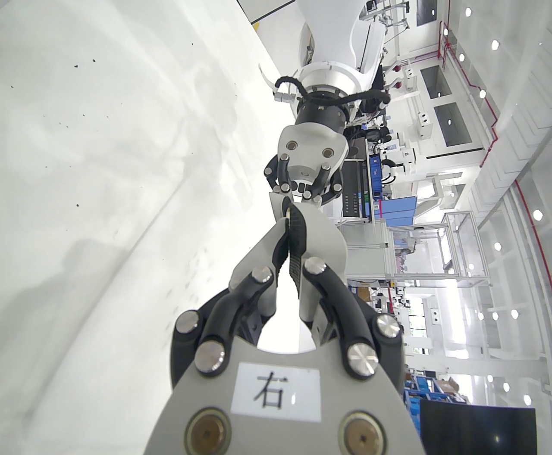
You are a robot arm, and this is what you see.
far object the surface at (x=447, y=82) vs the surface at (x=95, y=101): The surface at (x=447, y=82)
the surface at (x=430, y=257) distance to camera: 280 centimetres
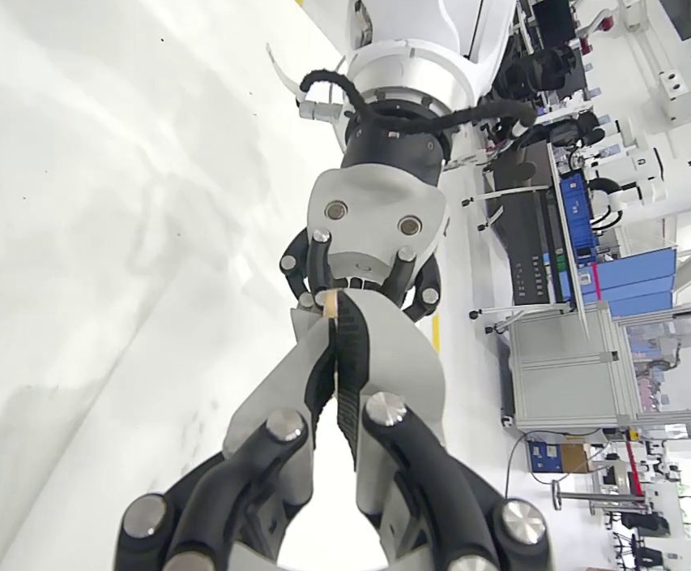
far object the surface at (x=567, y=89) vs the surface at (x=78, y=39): The surface at (x=567, y=89)
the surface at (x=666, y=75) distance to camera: 528 centimetres
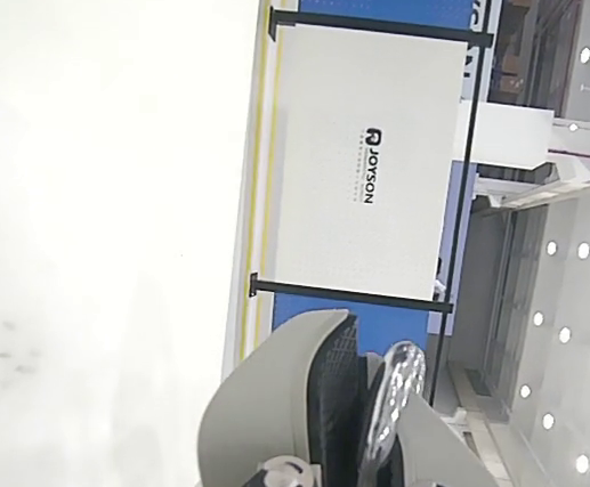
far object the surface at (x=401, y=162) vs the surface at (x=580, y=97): The surface at (x=580, y=97)
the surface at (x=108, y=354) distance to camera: 38 centimetres
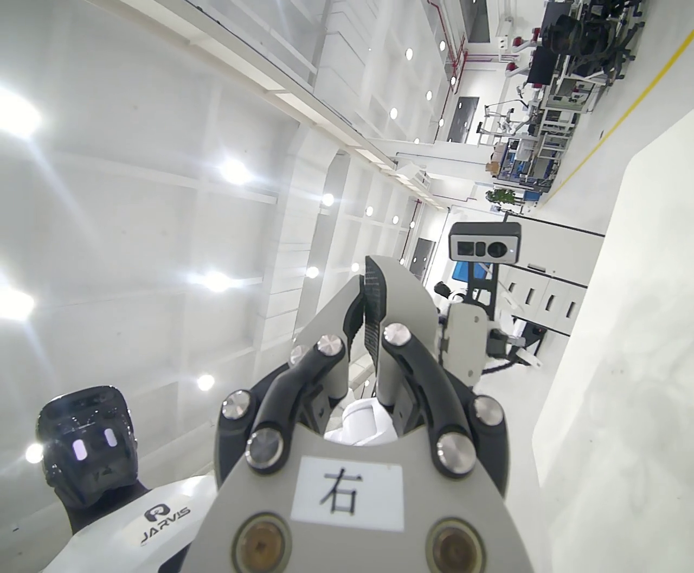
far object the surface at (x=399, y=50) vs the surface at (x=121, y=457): The surface at (x=399, y=50)
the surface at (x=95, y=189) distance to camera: 211 centimetres
